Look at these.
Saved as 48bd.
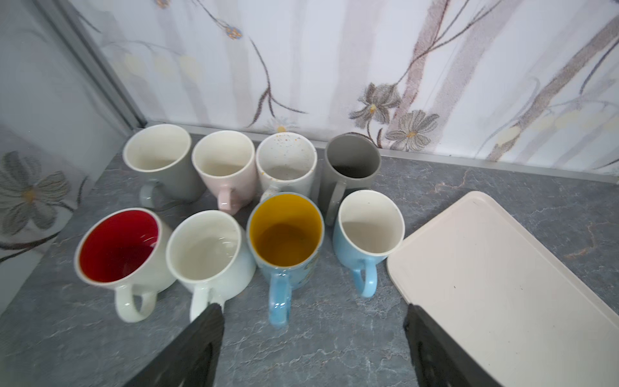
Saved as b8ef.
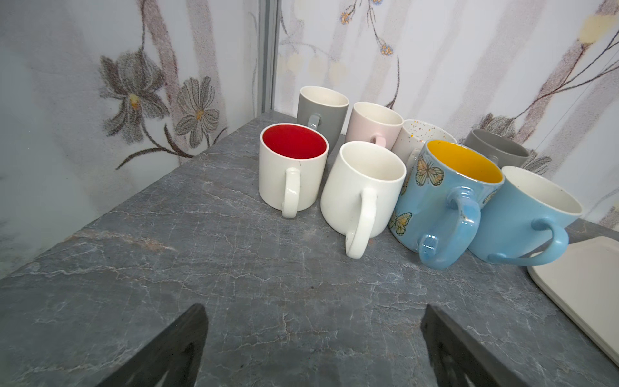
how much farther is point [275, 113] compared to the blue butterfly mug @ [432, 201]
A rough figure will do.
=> 266 millimetres
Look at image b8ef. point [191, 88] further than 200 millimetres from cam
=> yes
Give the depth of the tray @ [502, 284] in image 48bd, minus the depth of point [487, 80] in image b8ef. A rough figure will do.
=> -62 millimetres
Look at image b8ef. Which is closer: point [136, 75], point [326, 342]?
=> point [326, 342]
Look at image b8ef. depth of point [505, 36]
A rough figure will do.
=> 366 millimetres
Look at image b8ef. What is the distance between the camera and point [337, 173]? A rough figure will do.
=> 244 millimetres
